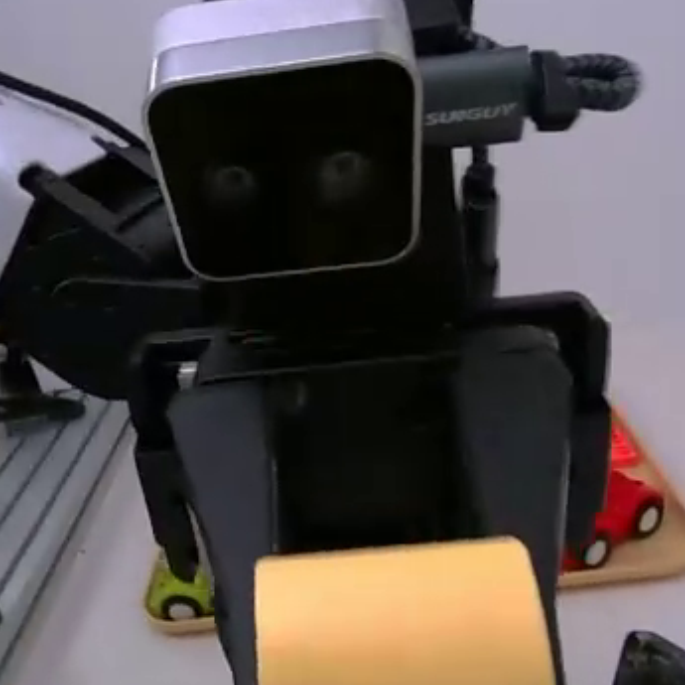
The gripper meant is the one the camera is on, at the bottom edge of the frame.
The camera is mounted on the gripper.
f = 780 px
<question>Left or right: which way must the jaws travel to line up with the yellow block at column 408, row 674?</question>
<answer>right</answer>
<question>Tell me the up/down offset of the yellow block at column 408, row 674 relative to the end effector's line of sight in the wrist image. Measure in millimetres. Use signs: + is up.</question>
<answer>12</answer>
